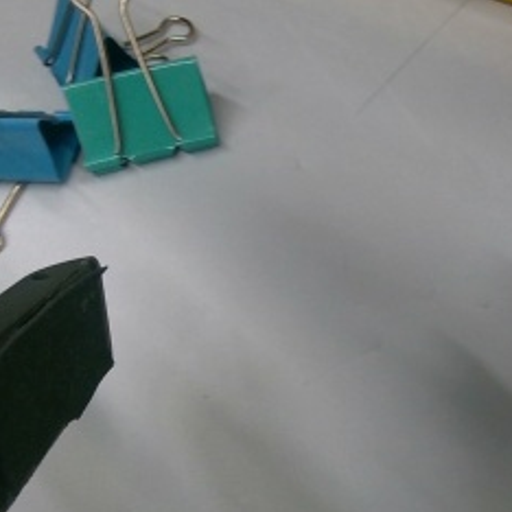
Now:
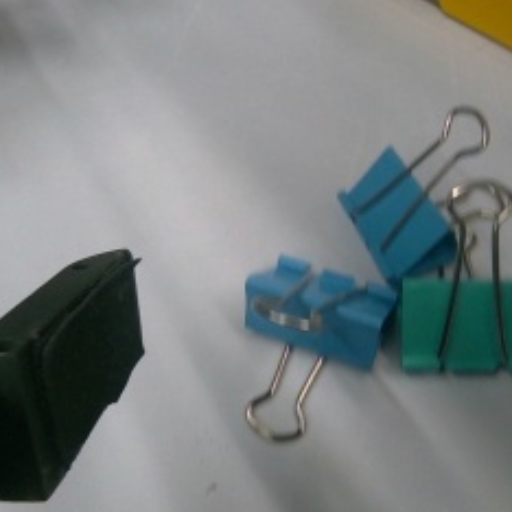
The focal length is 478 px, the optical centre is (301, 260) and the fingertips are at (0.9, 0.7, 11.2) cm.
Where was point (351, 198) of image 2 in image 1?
[46, 50]
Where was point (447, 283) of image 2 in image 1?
[105, 80]
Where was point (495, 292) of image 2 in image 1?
[150, 79]
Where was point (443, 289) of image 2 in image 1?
[103, 88]
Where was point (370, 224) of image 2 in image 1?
[60, 63]
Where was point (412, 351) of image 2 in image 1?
[92, 152]
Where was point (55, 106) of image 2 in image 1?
out of view
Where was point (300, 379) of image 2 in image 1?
out of view
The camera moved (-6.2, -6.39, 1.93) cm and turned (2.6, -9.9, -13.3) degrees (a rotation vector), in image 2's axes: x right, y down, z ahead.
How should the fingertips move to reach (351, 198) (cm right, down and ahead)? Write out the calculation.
In image 1: (46, 50)
Lens distortion: small
With the camera's turn undone = (46, 50) rotated by (-2.6, 9.9, 13.3) degrees = (194, 48)
Parallax in x = 194 − 351 = -157 px
Pixels from centre = 194 − 301 = -107 px
Depth = (focal length × move right − pixels from centre × move ahead) / parallax = (478 × (-6.2) − (-107) × 1.93) / (-157) = (-2963.6 − (-206.51)) / (-157) = -2757.09 / (-157) = 17.6 cm
Right of the camera = (x − centre x) × depth / focal length = (351 − 301) × 17.6 / 478 = 1.8 cm
Down from the camera = (y − centre y) × depth / focal length = (198 − 260) × 17.6 / 478 = -2.3 cm
Offset = (right, down, depth) − fingertips = (1.8, -2.3, 17.6) − (0.9, 0.7, 11.2) = (0.9, -3.0, 6.4) cm
Between the fingers? no
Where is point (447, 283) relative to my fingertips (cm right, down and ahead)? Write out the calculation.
In image 1: (105, 80)
Lens distortion: small
With the camera's turn undone = (105, 80) rotated by (-2.6, 9.9, 13.3) degrees = (238, 83)
Parallax in x = 238 − 447 = -209 px
Pixels from centre = 238 − 301 = -63 px
Depth = (focal length × move right − pixels from centre × move ahead) / parallax = (478 × (-6.2) − (-63) × 1.93) / (-209) = (-2963.6 − (-121.59)) / (-209) = -2842.01 / (-209) = 13.6 cm
Right of the camera = (x − centre x) × depth / focal length = (447 − 301) × 13.6 / 478 = 4.2 cm
Down from the camera = (y − centre y) × depth / focal length = (283 − 260) × 13.6 / 478 = 0.7 cm
Offset = (right, down, depth) − fingertips = (4.2, 0.7, 13.6) − (0.9, 0.7, 11.2) = (3.3, 0.0, 2.4) cm
Between the fingers? no
